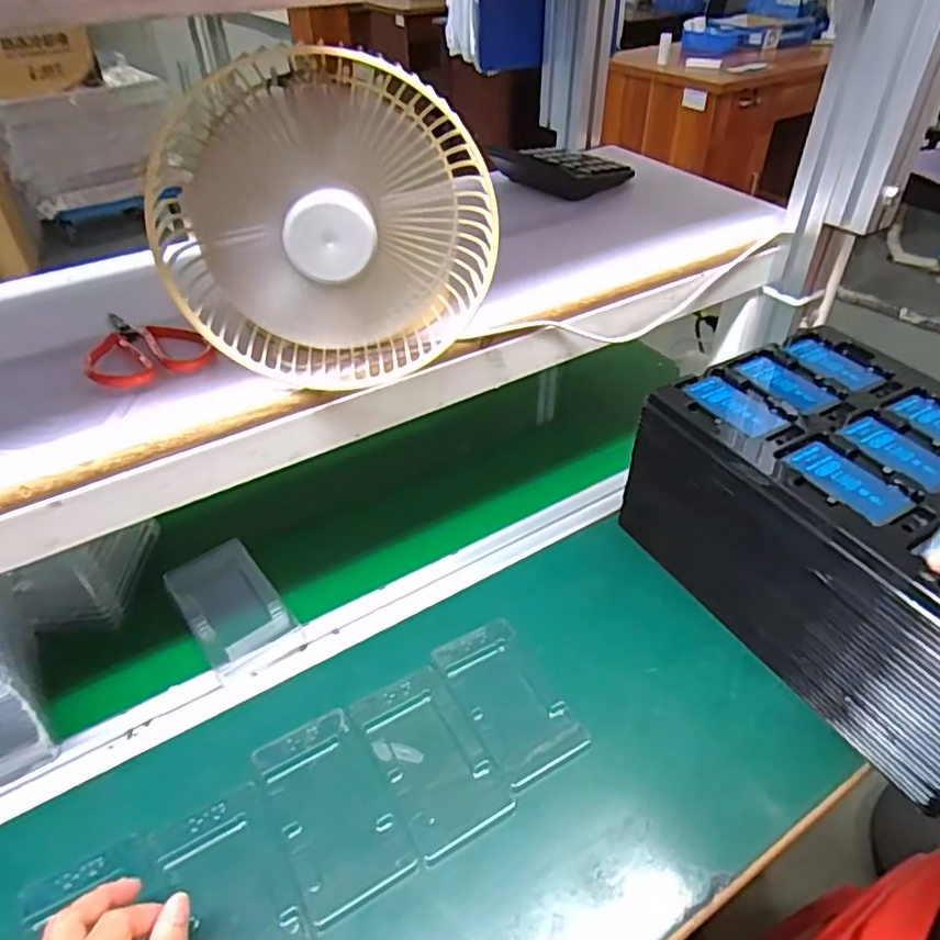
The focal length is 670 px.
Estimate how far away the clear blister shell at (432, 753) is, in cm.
49.6
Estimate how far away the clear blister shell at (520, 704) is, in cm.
53.1
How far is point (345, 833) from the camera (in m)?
0.46
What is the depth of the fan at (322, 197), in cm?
42.1
